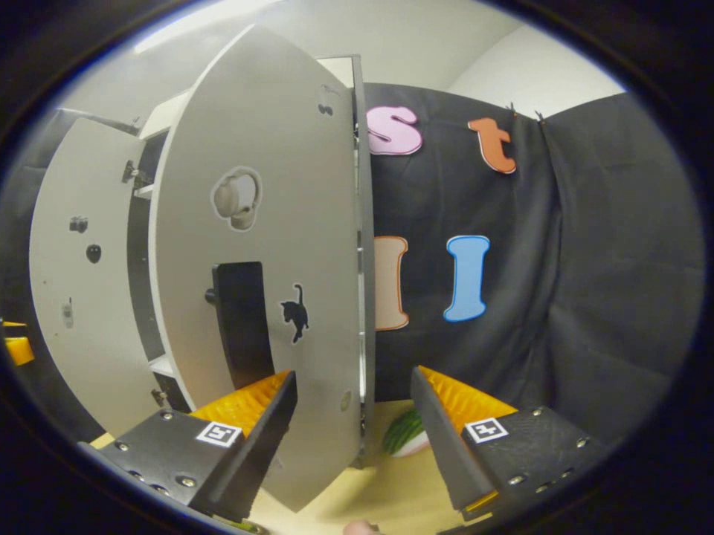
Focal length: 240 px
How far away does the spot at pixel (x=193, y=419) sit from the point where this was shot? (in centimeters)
The distance from the camera to the spot at pixel (x=193, y=419) is 6 cm.
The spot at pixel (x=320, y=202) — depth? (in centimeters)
The distance between the lens and the spot at pixel (x=320, y=202) is 23 cm.
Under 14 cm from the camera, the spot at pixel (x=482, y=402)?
yep
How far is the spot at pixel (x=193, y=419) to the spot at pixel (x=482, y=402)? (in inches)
Going straight from the spot at pixel (x=193, y=419) to the spot at pixel (x=482, y=402) covers 5 in.
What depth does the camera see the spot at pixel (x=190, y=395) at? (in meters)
From the viewpoint of this photo, the spot at pixel (x=190, y=395) is 0.09 m away.
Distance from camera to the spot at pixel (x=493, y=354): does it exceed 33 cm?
yep
